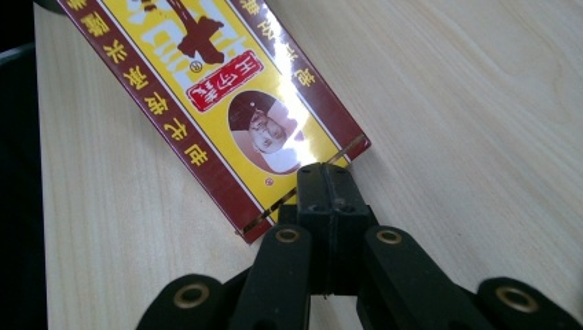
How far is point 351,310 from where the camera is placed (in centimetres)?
10.8

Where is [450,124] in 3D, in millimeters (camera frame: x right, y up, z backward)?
(73, 19, -136)

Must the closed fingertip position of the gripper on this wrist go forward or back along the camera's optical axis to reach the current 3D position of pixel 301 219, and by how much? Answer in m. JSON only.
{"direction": "back", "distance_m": 0.039}

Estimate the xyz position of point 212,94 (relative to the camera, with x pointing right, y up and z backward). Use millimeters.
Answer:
(-27, 24, -102)

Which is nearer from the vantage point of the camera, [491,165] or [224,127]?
[224,127]

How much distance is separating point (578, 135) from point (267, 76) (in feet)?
0.442

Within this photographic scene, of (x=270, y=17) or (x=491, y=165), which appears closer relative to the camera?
(x=270, y=17)

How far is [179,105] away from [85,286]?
0.089m

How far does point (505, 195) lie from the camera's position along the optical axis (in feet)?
0.394

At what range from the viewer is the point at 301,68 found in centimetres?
10.7

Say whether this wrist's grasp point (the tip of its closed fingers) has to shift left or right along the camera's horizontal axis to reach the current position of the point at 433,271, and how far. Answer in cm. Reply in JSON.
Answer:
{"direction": "right", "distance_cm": 1.9}

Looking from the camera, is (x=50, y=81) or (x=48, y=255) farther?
(x=50, y=81)

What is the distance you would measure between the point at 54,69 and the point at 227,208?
0.165 meters

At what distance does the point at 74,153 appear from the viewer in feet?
0.505

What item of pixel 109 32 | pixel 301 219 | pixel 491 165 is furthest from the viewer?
pixel 491 165

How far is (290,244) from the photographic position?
2.62 inches

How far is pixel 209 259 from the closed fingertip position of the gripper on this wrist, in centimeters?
5.4

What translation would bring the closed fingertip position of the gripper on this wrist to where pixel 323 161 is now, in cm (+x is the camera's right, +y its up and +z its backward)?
(0.1, 0.8, 2.1)

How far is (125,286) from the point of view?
0.401 feet

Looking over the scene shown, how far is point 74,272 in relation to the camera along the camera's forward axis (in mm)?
127

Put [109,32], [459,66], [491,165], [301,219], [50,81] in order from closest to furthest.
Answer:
[301,219] < [109,32] < [491,165] < [459,66] < [50,81]

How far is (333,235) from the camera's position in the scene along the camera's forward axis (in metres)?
0.073

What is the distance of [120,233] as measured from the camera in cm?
13.2

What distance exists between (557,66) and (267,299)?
17.5 centimetres

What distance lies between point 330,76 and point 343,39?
0.027 metres

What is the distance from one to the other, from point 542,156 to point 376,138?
0.069 m

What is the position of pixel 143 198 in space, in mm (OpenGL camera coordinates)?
(-68, -16, -138)
